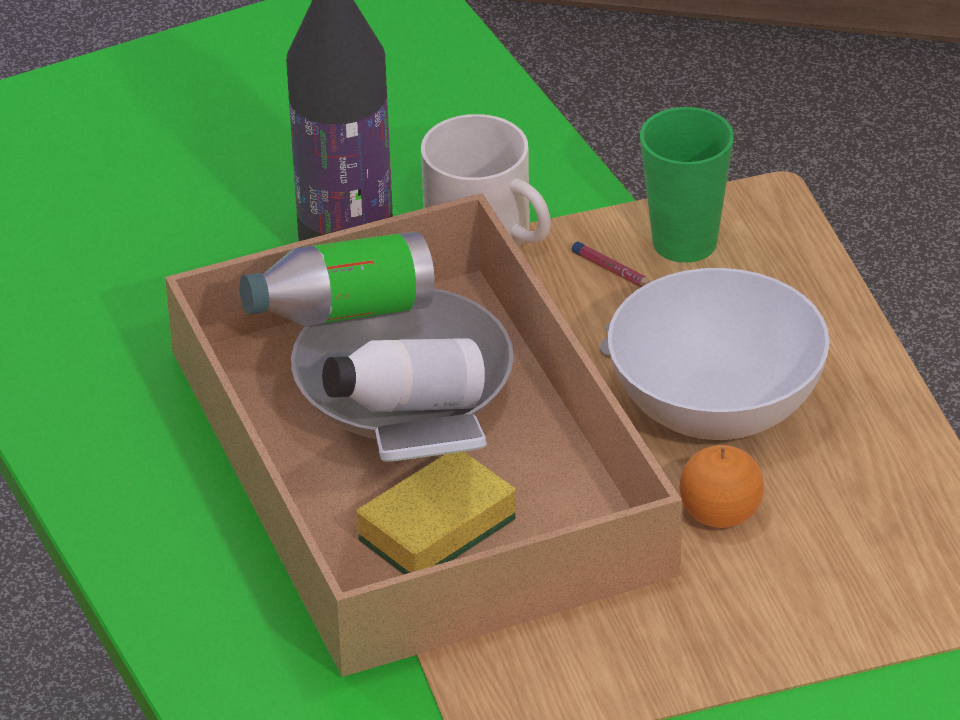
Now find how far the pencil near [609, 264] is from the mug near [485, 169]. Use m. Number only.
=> 0.14
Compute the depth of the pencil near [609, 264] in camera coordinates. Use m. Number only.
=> 2.98
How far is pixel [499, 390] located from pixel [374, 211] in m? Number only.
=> 0.22
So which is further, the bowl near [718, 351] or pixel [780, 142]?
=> pixel [780, 142]
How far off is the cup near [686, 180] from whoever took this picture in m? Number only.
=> 2.93
